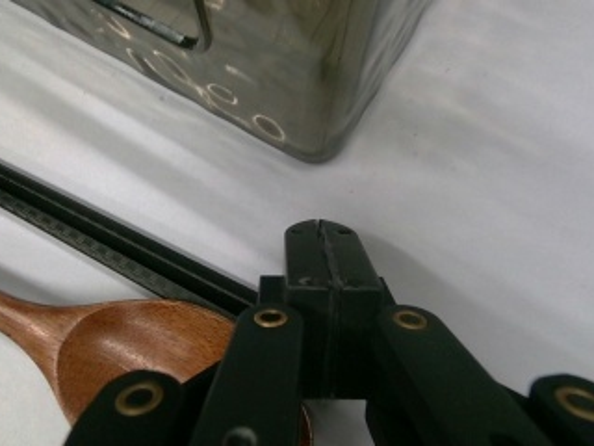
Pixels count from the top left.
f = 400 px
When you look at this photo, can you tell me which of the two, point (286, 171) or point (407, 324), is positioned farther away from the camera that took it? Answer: Looking at point (286, 171) and point (407, 324), the one further back is point (286, 171).
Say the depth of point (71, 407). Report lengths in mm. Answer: Measured from the camera, point (71, 407) is 88 mm away.
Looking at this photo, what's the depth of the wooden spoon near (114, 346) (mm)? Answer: The camera is separated from the wooden spoon near (114, 346) by 87 mm.
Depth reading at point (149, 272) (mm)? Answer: Point (149, 272) is at a depth of 109 mm.
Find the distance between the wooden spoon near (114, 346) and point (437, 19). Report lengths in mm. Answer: The distance from the wooden spoon near (114, 346) to point (437, 19) is 142 mm.
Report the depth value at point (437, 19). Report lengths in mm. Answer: The range from the camera to point (437, 19) is 141 mm.
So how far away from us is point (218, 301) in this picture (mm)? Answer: Looking through the camera, point (218, 301) is about 91 mm away.
